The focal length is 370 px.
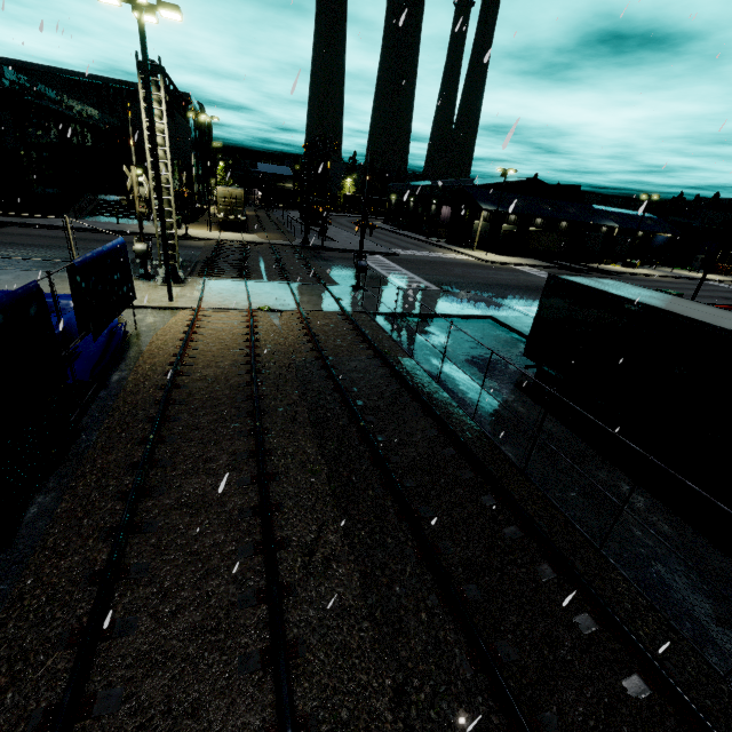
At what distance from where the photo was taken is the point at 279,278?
22.4 metres

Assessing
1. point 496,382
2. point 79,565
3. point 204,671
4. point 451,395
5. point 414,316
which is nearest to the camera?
point 204,671

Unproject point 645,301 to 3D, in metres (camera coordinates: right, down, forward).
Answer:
(7.05, -1.63, 9.23)

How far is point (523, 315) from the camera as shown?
2100 centimetres

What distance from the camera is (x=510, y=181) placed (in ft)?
175

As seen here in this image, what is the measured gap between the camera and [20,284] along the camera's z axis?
15.5 metres

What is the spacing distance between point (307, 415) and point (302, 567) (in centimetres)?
448

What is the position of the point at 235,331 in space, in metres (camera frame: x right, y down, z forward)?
(-4.89, -1.30, 13.68)

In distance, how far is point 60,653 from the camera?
4137 millimetres

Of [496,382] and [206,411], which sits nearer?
[206,411]

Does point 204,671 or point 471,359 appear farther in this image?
point 471,359

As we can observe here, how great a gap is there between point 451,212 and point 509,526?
182 feet

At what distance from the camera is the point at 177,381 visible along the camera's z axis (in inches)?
386

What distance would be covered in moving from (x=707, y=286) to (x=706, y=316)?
5426cm

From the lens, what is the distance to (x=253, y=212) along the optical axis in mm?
66000

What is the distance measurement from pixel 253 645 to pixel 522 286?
32.0 metres

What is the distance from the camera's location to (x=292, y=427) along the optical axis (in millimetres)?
8648

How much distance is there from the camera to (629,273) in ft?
162

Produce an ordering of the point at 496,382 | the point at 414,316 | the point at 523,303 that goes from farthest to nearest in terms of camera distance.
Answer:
1. the point at 523,303
2. the point at 414,316
3. the point at 496,382

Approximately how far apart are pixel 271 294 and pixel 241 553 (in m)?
14.9

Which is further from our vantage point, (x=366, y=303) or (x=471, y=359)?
(x=366, y=303)

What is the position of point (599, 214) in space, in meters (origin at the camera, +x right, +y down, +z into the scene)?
(36.27, -23.50, 56.75)

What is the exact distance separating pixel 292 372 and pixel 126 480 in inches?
218
